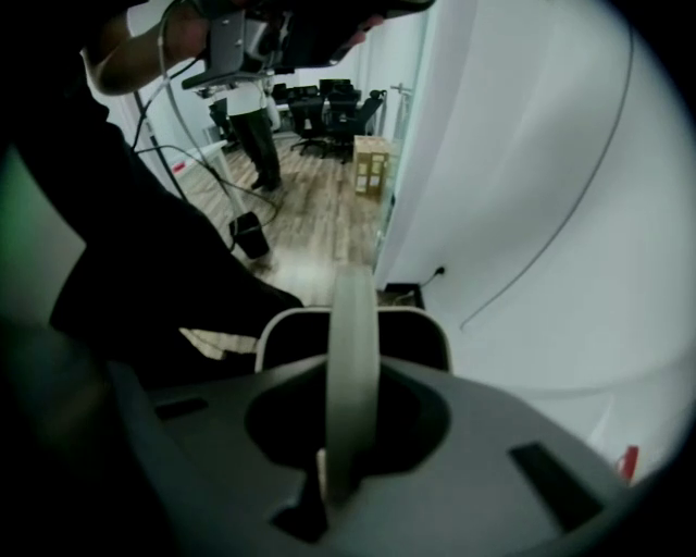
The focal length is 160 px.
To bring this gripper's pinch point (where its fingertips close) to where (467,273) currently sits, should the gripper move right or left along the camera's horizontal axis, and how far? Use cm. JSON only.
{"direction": "right", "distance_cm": 44.7}

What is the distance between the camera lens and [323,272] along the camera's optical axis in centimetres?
108.8

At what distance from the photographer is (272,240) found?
122.9cm

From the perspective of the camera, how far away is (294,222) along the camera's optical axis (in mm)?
1349

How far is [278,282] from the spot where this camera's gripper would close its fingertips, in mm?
1038

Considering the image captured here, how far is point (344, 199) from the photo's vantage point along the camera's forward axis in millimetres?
1540

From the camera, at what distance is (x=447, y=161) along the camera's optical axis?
0.372 meters

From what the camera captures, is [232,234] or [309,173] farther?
[309,173]

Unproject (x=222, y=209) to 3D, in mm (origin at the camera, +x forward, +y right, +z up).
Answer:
(1485, -1417, 729)

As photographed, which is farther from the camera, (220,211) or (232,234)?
(220,211)

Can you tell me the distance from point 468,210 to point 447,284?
1.076 ft

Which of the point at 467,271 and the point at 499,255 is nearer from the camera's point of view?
the point at 499,255

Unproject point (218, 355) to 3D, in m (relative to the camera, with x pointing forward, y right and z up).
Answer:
(0.783, -0.804, -0.491)

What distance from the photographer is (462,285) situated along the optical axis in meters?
0.566

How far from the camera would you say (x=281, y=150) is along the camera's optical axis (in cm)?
238.8

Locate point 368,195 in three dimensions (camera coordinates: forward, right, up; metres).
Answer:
(1.597, 0.190, 0.826)

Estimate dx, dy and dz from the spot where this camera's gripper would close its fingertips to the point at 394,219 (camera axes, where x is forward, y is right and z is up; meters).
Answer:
(0.470, 0.171, 0.259)

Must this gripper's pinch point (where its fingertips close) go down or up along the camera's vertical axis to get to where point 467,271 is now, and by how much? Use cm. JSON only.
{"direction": "up", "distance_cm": 6.6}

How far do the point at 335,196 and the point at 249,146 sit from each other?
105.7 cm

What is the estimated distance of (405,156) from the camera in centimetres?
41.0

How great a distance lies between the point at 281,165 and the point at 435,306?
255.1cm

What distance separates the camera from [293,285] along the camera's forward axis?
102.9 centimetres

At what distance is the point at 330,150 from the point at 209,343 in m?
2.885

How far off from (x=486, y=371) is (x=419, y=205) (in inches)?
23.28

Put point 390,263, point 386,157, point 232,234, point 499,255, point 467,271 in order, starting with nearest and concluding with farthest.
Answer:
point 499,255 < point 467,271 < point 390,263 < point 232,234 < point 386,157

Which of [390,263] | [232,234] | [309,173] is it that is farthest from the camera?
[309,173]

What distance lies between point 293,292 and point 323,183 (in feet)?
4.436
